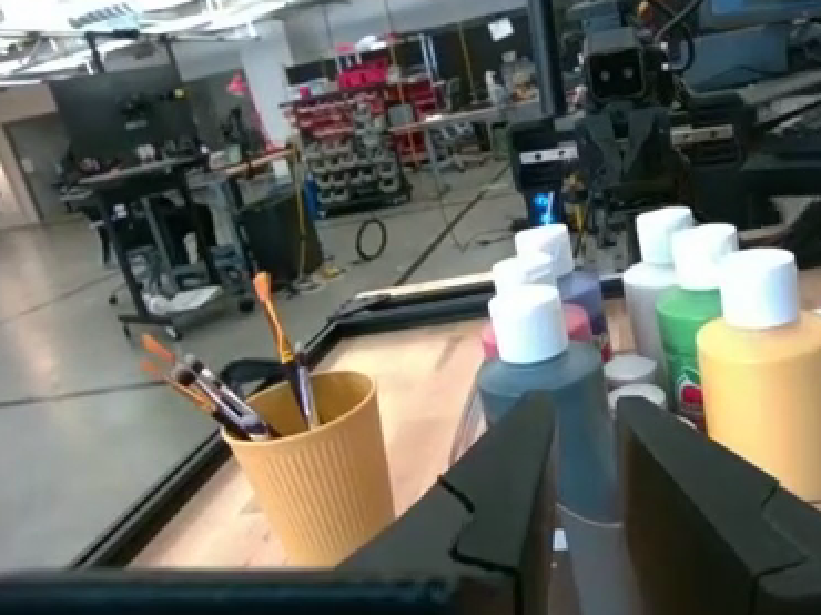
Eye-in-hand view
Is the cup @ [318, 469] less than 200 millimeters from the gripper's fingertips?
no
